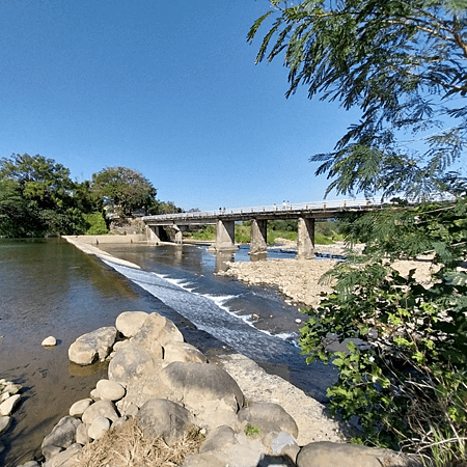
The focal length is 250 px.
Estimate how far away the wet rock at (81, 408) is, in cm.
365.6
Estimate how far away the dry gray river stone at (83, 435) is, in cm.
311.9
